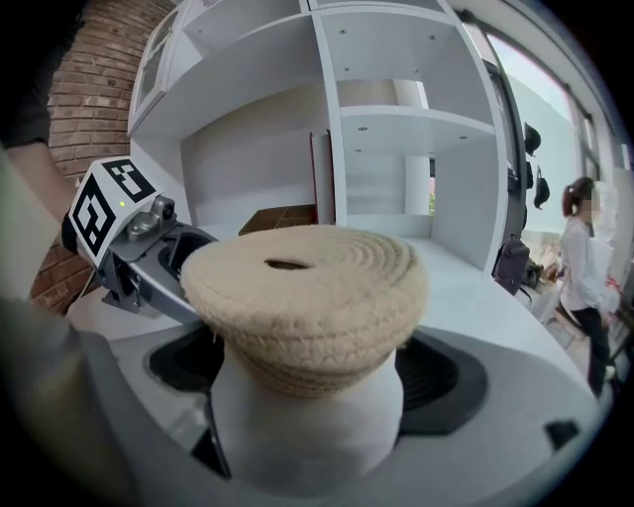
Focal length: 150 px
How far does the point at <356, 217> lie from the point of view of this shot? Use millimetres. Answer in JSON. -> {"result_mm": 417}
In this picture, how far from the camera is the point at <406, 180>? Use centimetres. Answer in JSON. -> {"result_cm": 44.6}
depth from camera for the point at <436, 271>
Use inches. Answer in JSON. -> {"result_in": 8.9}
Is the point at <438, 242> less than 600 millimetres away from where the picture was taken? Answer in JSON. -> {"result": true}
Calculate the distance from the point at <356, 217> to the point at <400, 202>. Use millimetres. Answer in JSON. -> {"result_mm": 217}
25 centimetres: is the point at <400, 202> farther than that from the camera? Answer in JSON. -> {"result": true}
